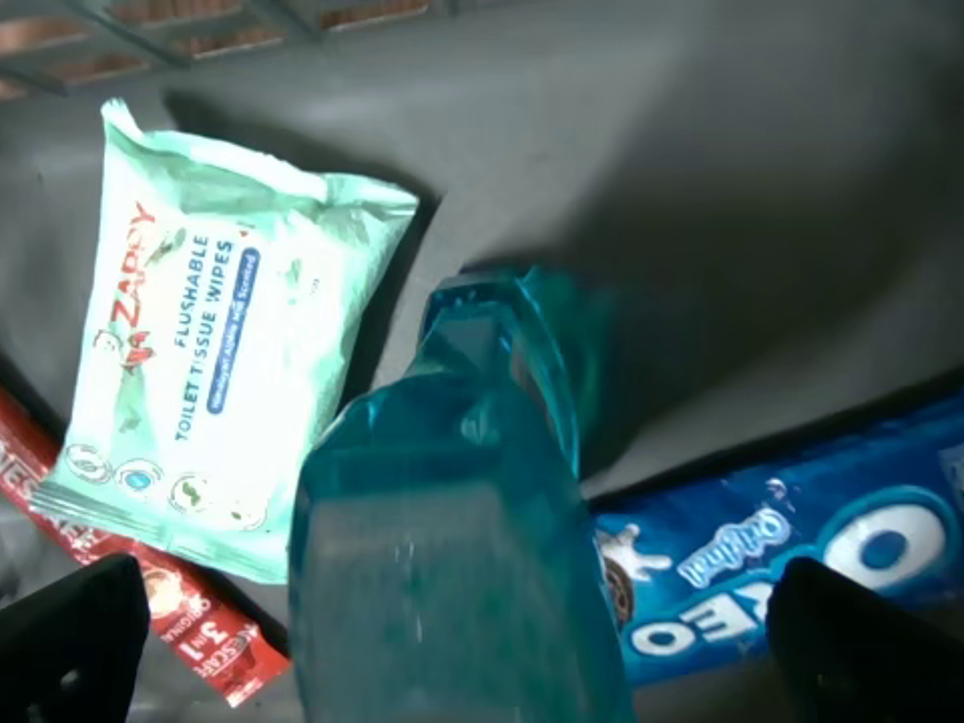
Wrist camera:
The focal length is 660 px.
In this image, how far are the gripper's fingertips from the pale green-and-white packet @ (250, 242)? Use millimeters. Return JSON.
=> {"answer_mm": 110}
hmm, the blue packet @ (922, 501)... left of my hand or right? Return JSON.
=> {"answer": "right"}
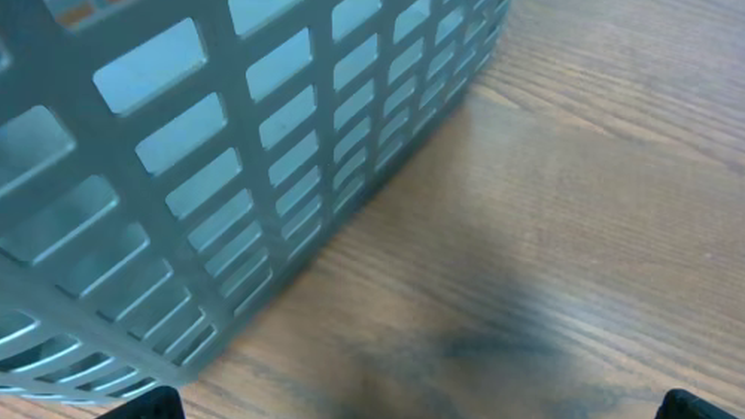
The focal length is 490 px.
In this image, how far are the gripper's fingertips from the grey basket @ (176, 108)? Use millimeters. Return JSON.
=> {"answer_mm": 93}
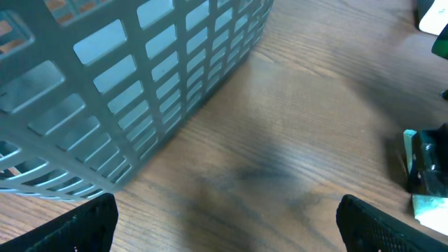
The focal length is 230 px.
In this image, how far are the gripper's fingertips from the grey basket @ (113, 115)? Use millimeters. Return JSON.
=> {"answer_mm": 98}
